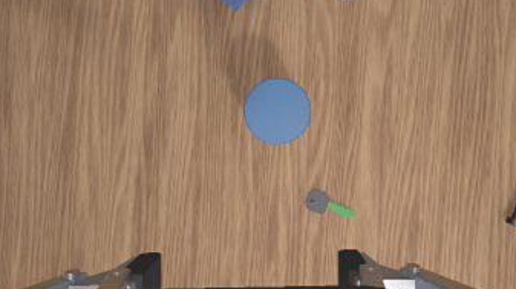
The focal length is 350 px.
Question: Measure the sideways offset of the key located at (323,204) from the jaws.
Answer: Right: 5.1 centimeters.

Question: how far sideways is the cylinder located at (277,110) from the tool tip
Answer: Right: 1.2 centimeters.

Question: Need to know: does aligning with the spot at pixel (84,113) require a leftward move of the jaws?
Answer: Yes.

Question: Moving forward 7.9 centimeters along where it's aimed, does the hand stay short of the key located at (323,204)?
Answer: Yes.

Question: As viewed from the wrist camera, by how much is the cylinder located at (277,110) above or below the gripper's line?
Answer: Up: 7.2 centimeters.

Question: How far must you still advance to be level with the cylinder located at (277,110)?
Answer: 10.5 centimeters.

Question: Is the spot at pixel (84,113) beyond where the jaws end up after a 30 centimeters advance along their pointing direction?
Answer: No.

